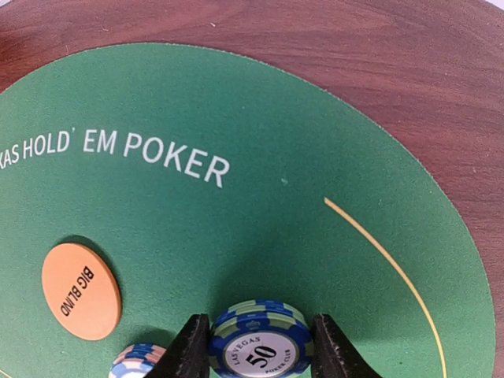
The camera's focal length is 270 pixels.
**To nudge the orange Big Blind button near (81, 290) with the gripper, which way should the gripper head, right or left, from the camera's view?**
left

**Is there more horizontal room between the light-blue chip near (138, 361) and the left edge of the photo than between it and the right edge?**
no

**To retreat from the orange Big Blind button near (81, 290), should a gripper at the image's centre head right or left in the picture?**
right

